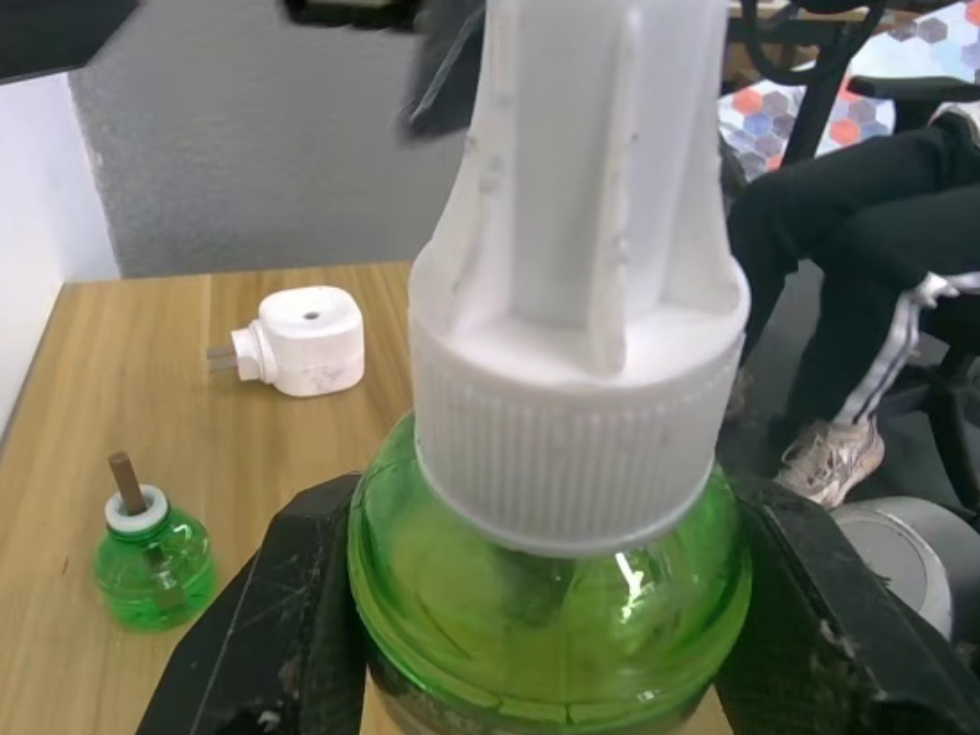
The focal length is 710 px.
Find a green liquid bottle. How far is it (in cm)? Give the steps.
Pixel: (533, 674)
Endpoints: (353, 588), (727, 652)
Size in pixels = √((727 − 353)² + (652 − 588)²) = 379 px
Actual size ≈ 3.7 cm
Depth = focal length × actual size / size in pixels = 710 × 3.7 / 379 = 6.9 cm
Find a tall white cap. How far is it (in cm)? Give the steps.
Pixel: (581, 288)
Endpoints: (412, 278), (741, 278)
Size in pixels = 741 − 412 = 329 px
Actual size ≈ 2.7 cm
Depth = focal length × actual size / size in pixels = 710 × 2.7 / 329 = 5.8 cm
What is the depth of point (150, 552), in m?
0.24
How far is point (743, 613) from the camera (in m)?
0.07
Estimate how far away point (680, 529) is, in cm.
6.6
